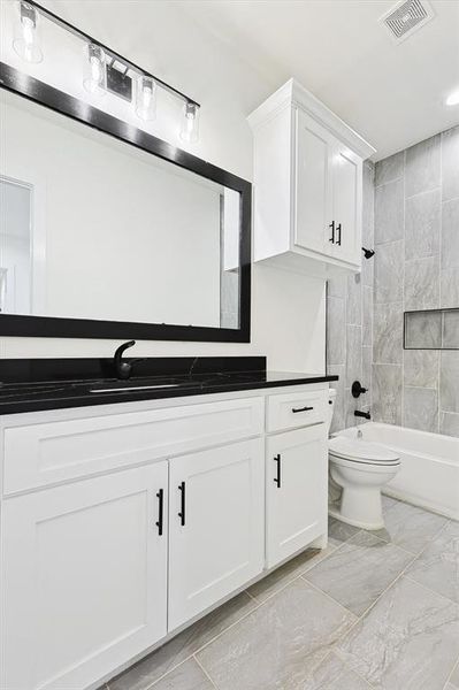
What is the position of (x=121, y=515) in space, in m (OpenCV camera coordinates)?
(-0.32, 0.50, 0.97)

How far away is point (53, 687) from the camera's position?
87cm

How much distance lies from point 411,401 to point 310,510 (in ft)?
5.38

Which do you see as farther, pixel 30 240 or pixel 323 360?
pixel 323 360

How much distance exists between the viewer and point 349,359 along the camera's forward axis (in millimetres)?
2691

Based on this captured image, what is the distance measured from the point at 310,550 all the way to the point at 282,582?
300 mm

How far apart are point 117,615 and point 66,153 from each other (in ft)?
5.43

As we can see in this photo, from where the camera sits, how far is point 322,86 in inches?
84.7

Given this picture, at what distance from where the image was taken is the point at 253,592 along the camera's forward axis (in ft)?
4.69

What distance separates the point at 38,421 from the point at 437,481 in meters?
2.41

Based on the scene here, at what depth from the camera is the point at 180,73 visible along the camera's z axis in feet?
5.45

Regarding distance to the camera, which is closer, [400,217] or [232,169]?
[232,169]

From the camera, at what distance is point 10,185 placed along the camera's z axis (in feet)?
4.00

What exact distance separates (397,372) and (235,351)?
1.73m

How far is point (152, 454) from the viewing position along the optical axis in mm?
1024

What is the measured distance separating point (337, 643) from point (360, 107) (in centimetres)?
303

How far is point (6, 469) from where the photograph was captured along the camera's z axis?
2.55 feet

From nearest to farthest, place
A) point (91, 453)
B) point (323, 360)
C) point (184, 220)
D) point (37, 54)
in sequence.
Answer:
point (91, 453) < point (37, 54) < point (184, 220) < point (323, 360)

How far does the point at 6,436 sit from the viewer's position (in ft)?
2.55

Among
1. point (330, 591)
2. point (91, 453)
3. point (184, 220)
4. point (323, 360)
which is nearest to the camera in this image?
point (91, 453)

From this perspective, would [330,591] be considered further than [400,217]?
No

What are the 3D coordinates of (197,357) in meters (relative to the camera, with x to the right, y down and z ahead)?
(-0.17, 0.06, 1.70)

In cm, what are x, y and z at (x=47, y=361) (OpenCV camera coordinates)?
(-68, 6, 124)
